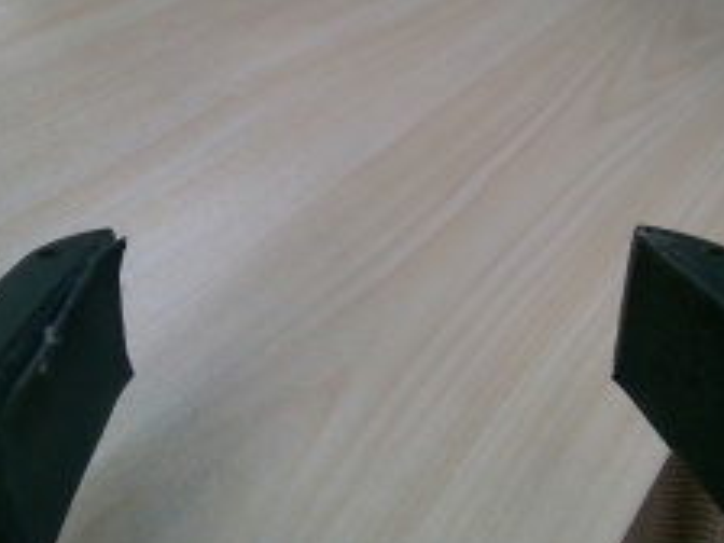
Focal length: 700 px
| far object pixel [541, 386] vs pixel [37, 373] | pixel [541, 386] |
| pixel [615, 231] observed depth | 21.9 cm |
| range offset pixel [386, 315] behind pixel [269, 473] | 2.8 cm |
